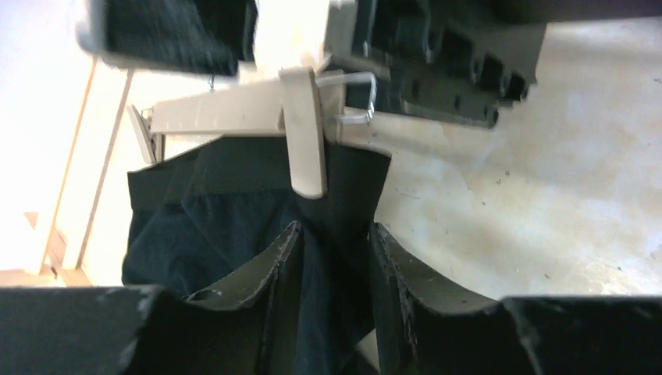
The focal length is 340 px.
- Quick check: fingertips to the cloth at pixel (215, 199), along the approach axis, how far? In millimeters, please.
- 59 mm
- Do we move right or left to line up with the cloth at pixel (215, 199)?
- left
